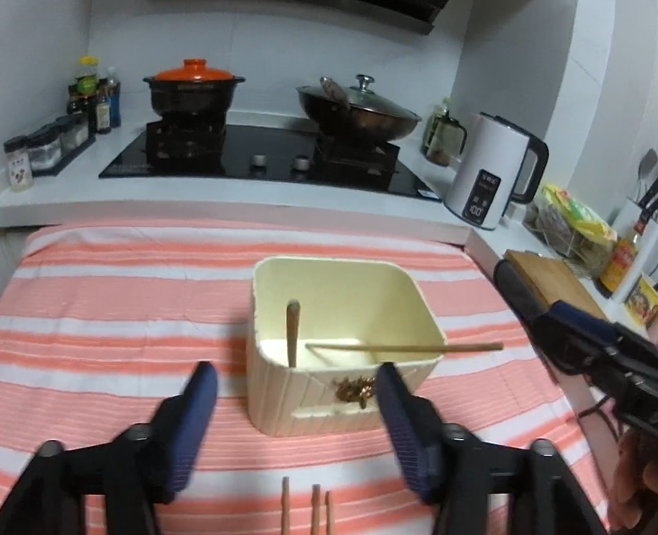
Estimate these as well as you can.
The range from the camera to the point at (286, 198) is 55.1 cm.
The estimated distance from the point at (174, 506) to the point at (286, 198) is 48.4 cm.
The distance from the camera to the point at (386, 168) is 78.6 cm.
